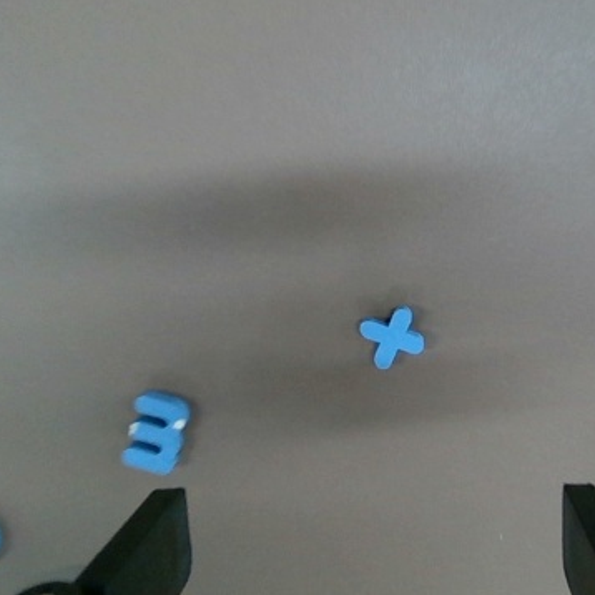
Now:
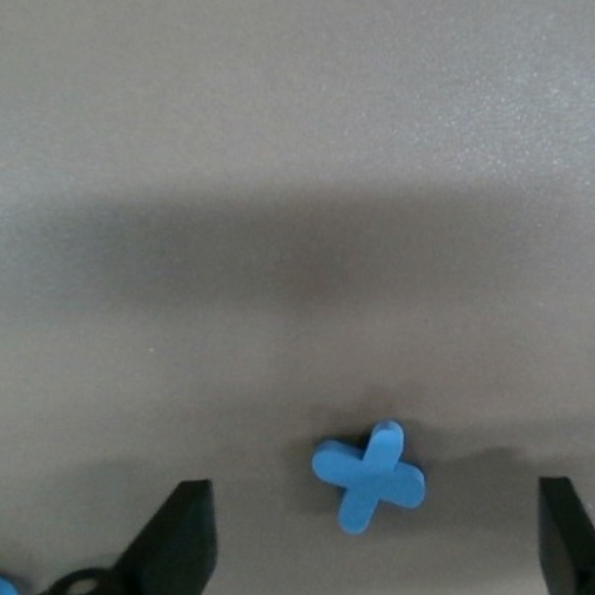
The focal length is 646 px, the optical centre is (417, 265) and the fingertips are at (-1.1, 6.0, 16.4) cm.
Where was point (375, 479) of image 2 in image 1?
[395, 337]
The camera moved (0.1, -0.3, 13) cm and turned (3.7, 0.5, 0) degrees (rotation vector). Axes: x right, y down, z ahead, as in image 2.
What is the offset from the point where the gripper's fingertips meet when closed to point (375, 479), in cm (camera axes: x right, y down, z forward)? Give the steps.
Match in image 1: (395, 337)
Lens distortion: small
With the camera's turn undone = (395, 337) rotated by (-3.7, -0.5, 0) degrees = (389, 380)
Disparity in y = 380 - 479 = -99 px
Pixels from centre = 380 - 265 = 115 px
Depth = (focal length · move down - pixels from centre · move ahead) / disparity = (646 · (-0.3) - 115 · 13) / (-99) = (-193.8 - 1495) / (-99) = -1688.8 / (-99) = 17.1 cm
Right of the camera = (x - centre x) · depth / focal length = (375 - 417) · 17.1 / 646 = -1.1 cm
Down from the camera = (y - centre y) · depth / focal length = (479 - 265) · 17.1 / 646 = 5.7 cm
Offset = (right, down, depth) - fingertips = (-1.1, 5.7, 17.1) - (-1.1, 6.0, 16.4) = (0.0, -0.3, 0.7) cm
Is that point where the fingertips would close? maybe
